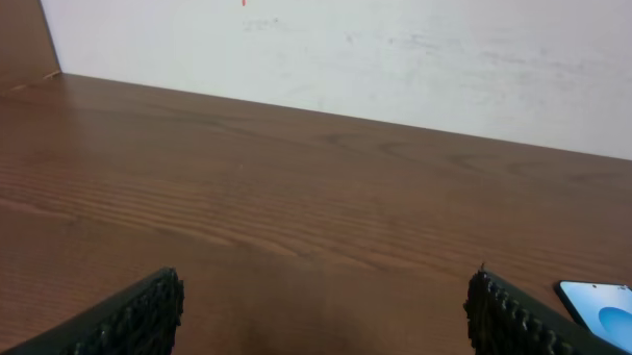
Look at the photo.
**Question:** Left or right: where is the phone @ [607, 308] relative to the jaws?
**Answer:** Right

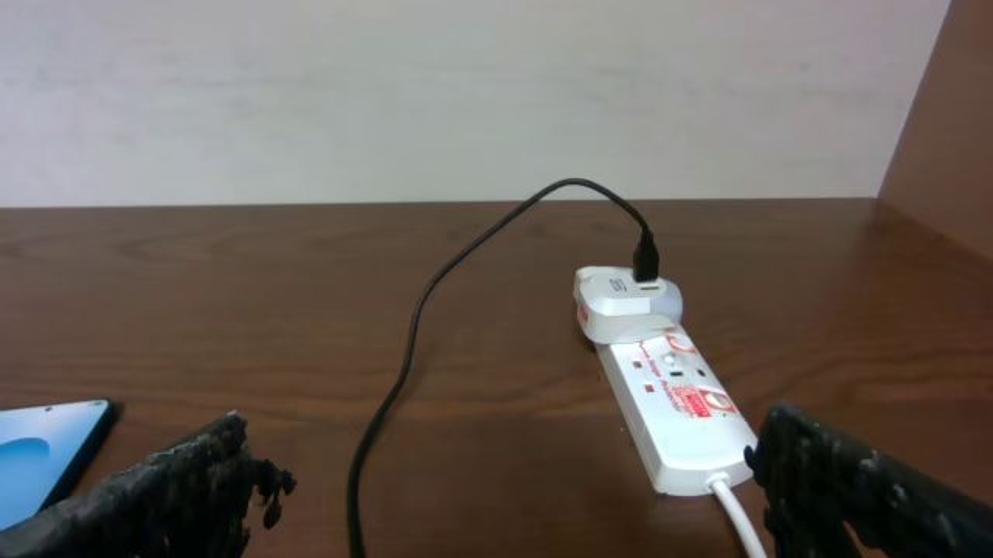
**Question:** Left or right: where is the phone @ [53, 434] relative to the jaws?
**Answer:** Left

